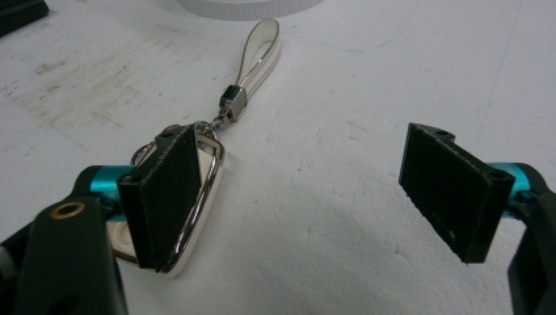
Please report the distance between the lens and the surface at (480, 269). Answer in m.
roughly 0.113 m
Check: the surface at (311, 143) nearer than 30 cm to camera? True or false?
true
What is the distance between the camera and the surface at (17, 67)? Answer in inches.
roughly 8.7 in
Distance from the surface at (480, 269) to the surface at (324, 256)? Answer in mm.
roughly 62 mm
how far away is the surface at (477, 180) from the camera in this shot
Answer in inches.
roughly 2.8 in
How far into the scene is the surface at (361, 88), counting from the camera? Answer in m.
roughly 0.180 m
